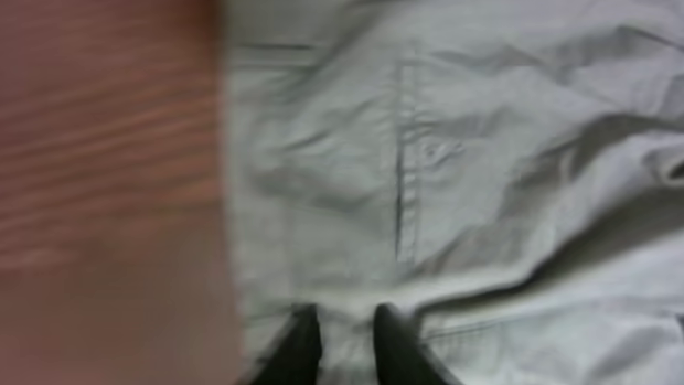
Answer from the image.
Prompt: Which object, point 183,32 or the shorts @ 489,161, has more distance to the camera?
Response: shorts @ 489,161

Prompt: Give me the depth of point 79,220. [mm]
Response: 208

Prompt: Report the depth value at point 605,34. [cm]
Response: 22.1

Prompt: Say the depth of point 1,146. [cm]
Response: 19.5

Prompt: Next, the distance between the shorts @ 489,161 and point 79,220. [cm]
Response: 25.0

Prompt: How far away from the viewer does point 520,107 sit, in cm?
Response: 22.4

